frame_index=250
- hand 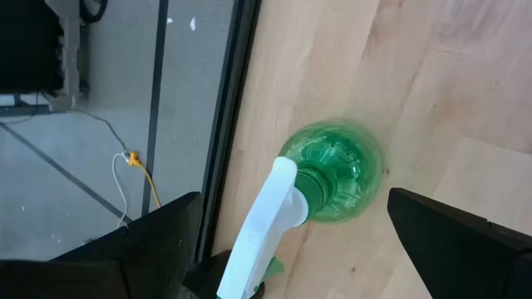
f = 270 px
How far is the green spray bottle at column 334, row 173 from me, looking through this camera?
18.7 cm
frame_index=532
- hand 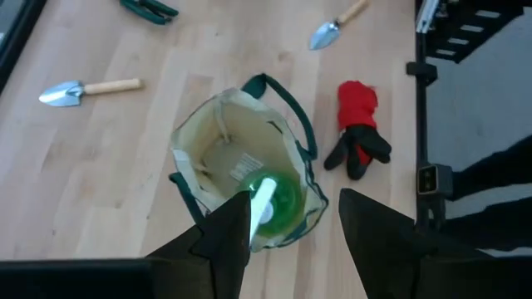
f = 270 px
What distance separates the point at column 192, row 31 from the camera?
51.5 cm
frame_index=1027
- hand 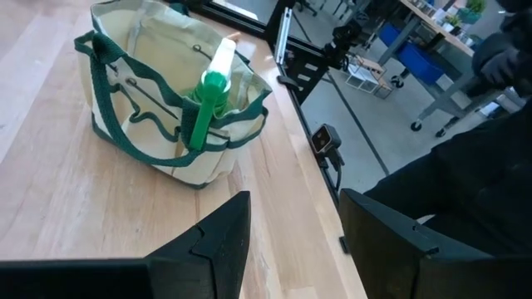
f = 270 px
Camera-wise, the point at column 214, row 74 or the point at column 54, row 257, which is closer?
The point at column 214, row 74
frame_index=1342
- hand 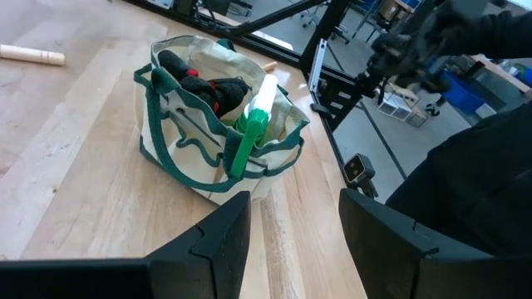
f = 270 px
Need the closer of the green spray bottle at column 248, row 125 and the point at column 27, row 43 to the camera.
The green spray bottle at column 248, row 125
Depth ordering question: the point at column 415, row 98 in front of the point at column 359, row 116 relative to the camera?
No
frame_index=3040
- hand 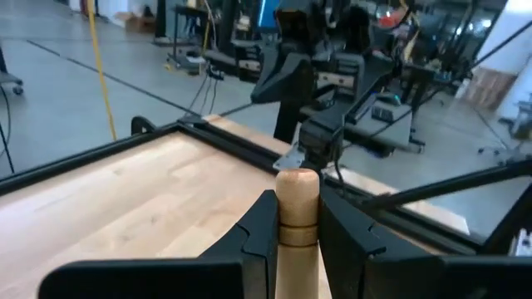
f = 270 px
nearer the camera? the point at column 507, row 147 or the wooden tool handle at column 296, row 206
The wooden tool handle at column 296, row 206
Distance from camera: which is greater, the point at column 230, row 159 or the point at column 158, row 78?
The point at column 158, row 78
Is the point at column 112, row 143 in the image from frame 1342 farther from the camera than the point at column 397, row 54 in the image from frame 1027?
No
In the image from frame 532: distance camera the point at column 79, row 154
43.4 cm
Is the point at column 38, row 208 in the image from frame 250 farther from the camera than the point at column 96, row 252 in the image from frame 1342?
Yes
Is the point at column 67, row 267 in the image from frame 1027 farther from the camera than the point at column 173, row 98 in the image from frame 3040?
No
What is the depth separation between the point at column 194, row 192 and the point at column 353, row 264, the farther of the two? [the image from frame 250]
16.7 cm
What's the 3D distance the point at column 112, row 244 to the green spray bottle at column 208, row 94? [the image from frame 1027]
17.7 cm
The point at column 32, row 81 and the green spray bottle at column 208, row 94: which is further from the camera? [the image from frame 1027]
The point at column 32, row 81
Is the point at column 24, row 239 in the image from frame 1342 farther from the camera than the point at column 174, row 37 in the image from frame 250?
No
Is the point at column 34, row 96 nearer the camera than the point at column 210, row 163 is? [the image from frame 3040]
No
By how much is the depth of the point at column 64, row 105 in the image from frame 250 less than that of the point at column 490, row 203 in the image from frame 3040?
64.2 cm
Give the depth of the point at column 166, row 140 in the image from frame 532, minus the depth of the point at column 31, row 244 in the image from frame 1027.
22.2 cm
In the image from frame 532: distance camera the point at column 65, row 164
42.8 cm
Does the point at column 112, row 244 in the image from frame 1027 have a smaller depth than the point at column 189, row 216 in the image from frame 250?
No
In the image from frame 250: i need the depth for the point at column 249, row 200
32.0 cm
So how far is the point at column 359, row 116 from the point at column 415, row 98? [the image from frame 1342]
128.7 cm
